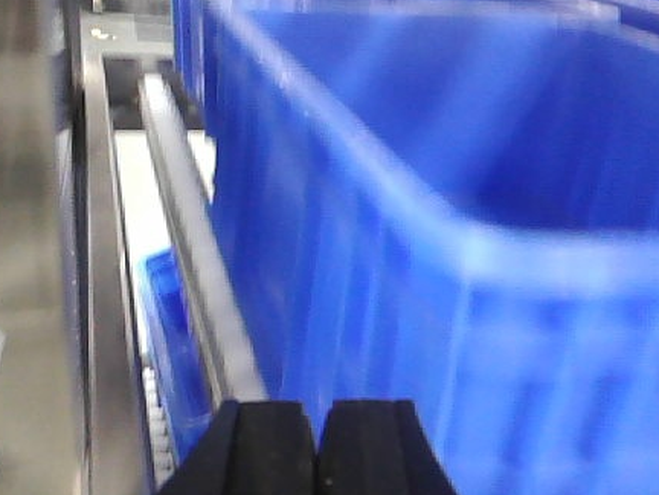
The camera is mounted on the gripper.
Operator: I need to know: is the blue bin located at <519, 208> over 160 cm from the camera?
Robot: no
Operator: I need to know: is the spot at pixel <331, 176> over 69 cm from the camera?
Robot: no
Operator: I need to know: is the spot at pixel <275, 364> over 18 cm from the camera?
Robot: yes
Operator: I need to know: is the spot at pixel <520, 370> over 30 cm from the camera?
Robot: no
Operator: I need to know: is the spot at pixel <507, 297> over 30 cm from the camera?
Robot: no
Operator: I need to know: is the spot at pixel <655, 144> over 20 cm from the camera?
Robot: yes
